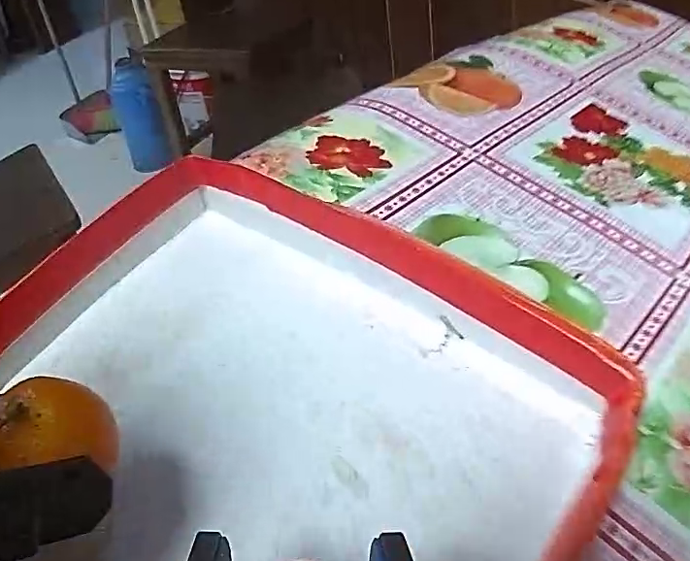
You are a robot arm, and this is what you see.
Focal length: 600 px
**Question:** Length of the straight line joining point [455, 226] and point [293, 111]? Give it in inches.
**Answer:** approx 30.4 inches

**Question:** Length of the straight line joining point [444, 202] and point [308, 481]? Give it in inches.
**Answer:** approx 5.9 inches

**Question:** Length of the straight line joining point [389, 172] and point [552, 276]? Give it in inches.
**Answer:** approx 3.8 inches

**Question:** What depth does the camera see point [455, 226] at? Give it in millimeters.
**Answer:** It's 260 millimeters away.

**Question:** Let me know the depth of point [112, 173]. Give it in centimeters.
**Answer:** I'd say 183.2 centimeters.

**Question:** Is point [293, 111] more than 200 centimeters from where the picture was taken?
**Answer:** No

